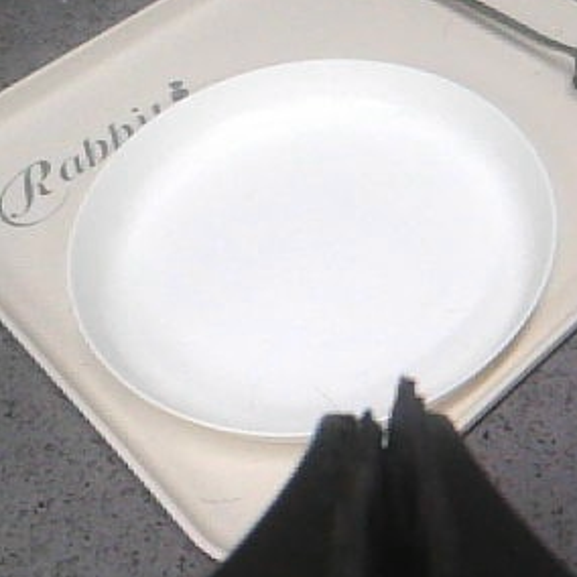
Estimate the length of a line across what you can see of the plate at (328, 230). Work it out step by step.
Physical size ≈ 18.2 cm
Edges: (74, 306), (548, 184)
Size in the image = √((548 − 74)² + (306 − 184)²) = 489 px
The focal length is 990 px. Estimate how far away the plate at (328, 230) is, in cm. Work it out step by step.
Depth = focal length × physical size / size in the image = 990 × 18.2 / 489 = 36.8 cm
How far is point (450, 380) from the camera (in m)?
0.342
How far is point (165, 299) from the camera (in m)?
0.378
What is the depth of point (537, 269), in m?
0.363
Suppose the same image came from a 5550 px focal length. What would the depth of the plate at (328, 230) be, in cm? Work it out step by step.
Depth = focal length × physical size / size in the image = 5550 × 18.2 / 489 = 206.6 cm
